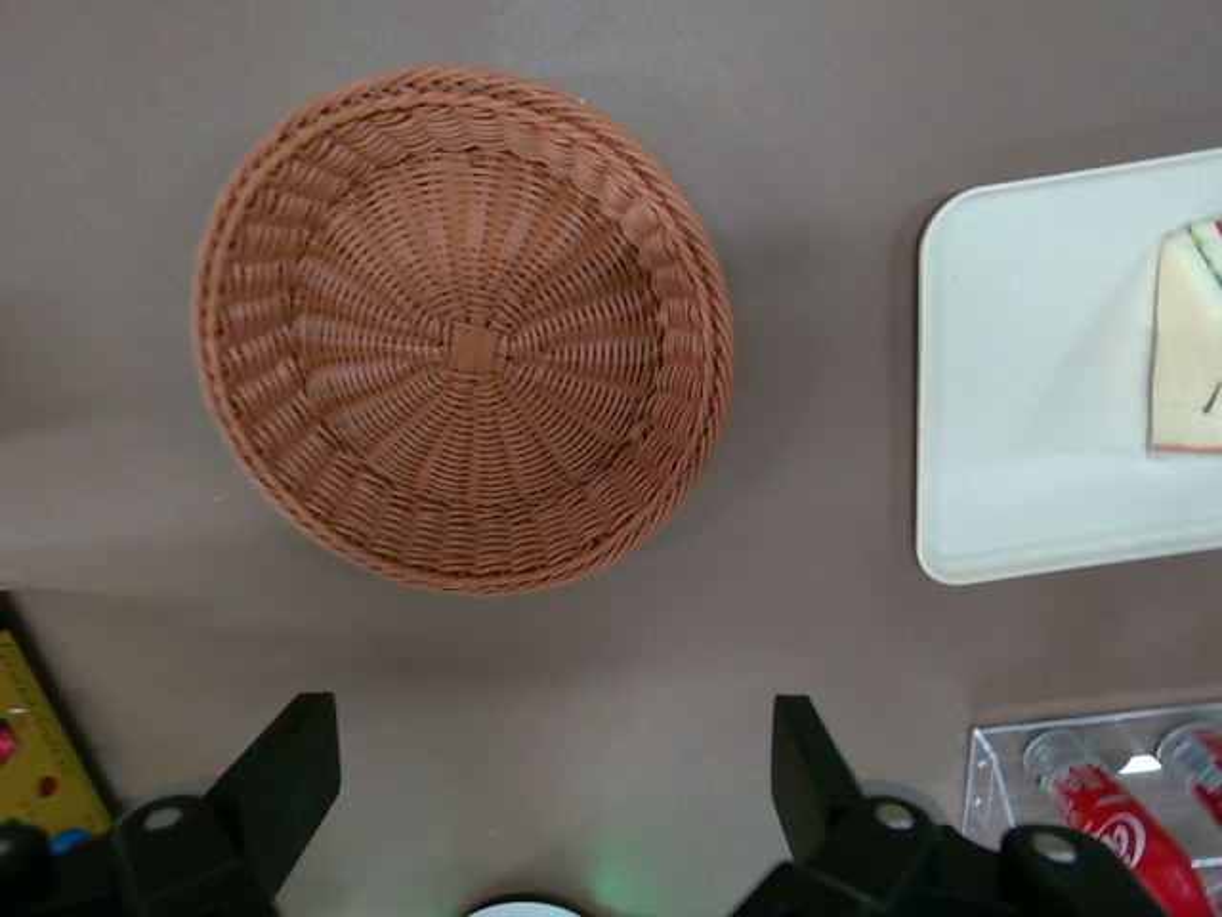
> Does the basket measure less than 6 in from side to side? Answer yes or no.
No.
> Can you tell how far the tray @ (1041, 478) is from the camera?
19.6 in.
> Where along the depth axis is the basket, counting from the camera?
17.3 in.
